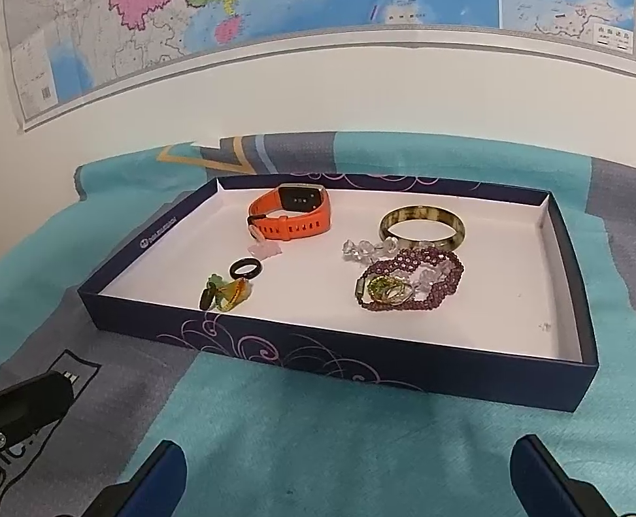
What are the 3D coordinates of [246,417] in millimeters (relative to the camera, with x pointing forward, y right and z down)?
(172, -34, 72)

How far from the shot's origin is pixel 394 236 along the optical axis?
0.270 metres

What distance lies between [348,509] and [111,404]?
0.141 m

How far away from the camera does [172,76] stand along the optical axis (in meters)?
0.446

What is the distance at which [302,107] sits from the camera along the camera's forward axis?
1.360 feet

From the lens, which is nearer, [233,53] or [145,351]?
[145,351]

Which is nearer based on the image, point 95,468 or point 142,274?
point 95,468

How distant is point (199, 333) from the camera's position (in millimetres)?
205

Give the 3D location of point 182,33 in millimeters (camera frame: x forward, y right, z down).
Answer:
(410, -163, -277)

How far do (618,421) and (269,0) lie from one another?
45.5cm

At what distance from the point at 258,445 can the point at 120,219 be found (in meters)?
0.359

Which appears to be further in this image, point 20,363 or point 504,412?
point 20,363

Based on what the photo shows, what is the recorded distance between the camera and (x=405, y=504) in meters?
0.125

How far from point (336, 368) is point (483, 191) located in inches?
7.69

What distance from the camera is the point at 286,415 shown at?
17.1 centimetres

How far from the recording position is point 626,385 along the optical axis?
149mm

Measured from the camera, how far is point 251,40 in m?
0.392
